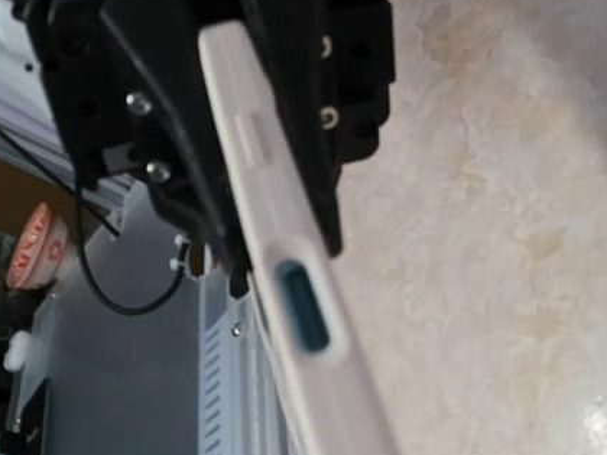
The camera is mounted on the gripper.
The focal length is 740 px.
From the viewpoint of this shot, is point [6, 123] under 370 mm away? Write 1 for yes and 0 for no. 0
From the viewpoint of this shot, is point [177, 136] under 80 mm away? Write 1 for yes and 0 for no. 0
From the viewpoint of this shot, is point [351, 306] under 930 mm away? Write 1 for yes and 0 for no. 1
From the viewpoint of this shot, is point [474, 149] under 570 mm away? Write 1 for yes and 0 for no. 1
